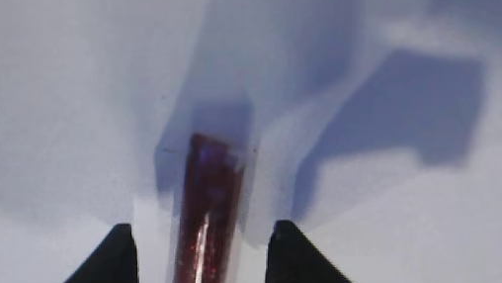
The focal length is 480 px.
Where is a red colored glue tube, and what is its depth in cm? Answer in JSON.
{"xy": [213, 165], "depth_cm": 11.3}
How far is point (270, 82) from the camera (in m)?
0.11
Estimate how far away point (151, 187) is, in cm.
13.0
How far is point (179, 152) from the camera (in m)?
0.12
